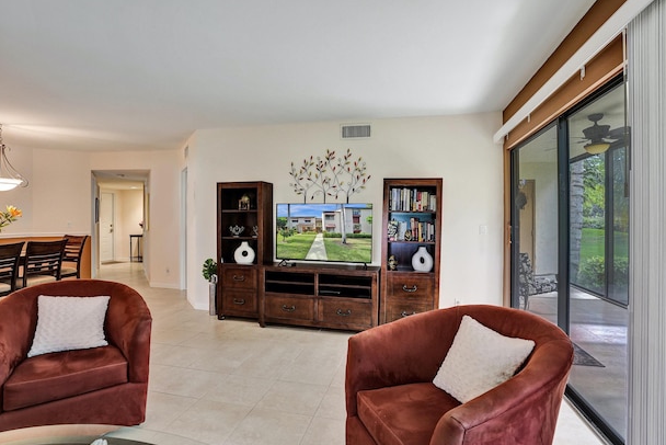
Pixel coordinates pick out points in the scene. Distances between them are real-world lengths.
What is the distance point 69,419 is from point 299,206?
2.92 m

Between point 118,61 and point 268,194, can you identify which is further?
point 268,194

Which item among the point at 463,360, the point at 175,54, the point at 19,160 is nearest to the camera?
the point at 463,360

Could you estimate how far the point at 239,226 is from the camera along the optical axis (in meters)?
4.59

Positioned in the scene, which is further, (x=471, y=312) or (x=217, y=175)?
(x=217, y=175)

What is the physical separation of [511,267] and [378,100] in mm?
2304

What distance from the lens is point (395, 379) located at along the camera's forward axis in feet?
5.95

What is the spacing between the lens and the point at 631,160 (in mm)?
1543

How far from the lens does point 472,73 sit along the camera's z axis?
9.57ft

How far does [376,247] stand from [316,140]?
1.55 m

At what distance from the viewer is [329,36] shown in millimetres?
2326

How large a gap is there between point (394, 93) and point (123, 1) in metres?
2.30

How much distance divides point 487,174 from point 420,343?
2716 millimetres

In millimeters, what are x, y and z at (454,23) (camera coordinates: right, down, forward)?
(758, -1245, 2163)

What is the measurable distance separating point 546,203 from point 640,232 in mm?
1511

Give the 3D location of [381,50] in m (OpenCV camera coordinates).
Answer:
(0.36, -1.26, 2.53)

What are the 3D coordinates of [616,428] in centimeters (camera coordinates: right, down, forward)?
(167, 121, 204)

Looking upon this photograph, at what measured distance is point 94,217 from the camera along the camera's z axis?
6731 millimetres

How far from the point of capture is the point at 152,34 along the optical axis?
7.57 feet

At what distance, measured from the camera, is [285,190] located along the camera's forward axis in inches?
178

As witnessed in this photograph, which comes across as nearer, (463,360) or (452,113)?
(463,360)

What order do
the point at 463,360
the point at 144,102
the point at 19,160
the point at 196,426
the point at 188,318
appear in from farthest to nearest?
the point at 19,160 > the point at 188,318 > the point at 144,102 > the point at 196,426 > the point at 463,360

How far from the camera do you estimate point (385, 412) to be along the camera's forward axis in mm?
1506
